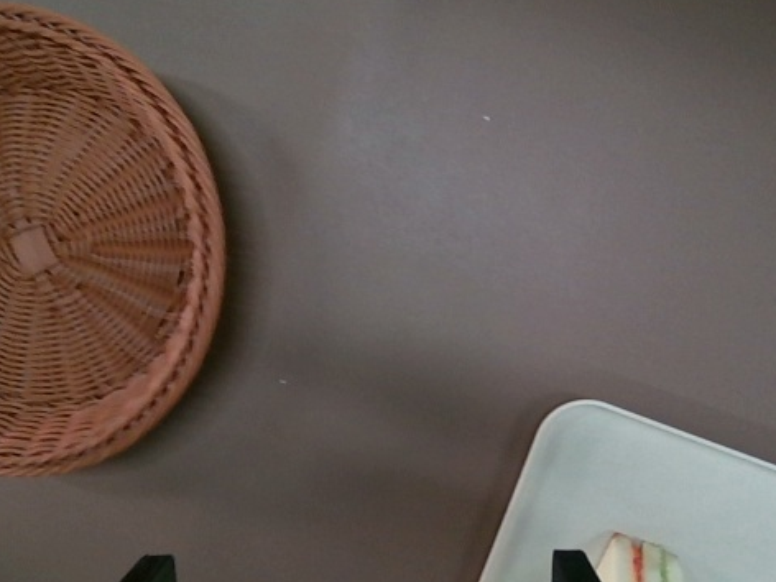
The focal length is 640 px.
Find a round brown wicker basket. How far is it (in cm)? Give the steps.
Location: (50, 224)
Opposite edges: (50, 13), (50, 472)
Span in the image = 472 - 13 = 459 px
Physical span ≈ 28.1 cm
Depth = focal length · physical span / span in the image = 640 · 28.1 / 459 = 39.2 cm
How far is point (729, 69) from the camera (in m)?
0.393
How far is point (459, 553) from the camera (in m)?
0.437
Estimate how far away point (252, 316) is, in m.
0.438
